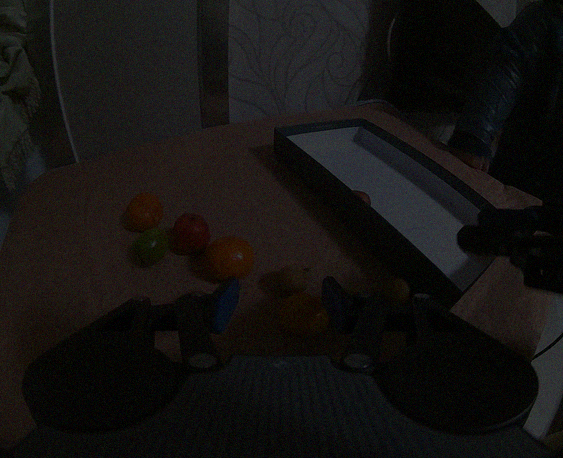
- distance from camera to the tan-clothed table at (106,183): 0.303 m.
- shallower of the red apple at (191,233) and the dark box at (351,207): The red apple.
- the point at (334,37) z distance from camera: 0.554 m.
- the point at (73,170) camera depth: 0.331 m.
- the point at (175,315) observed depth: 0.086 m.
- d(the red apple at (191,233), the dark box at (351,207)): 0.149 m.
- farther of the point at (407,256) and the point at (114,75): The point at (114,75).
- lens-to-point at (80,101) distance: 0.343 m.
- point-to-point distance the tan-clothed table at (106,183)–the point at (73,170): 0.115 m.
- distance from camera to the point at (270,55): 0.523 m.
